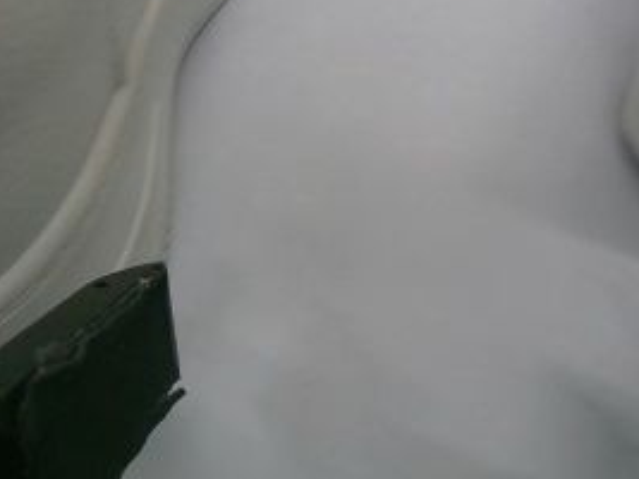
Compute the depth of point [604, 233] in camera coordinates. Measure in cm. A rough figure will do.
Approximately 13 cm
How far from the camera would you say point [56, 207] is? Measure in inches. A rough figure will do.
Approximately 4 in
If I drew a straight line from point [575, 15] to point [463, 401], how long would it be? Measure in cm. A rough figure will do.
Approximately 15 cm
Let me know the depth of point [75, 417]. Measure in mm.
Approximately 64 mm
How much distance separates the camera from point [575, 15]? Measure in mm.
Approximately 181 mm
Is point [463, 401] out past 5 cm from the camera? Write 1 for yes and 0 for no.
1
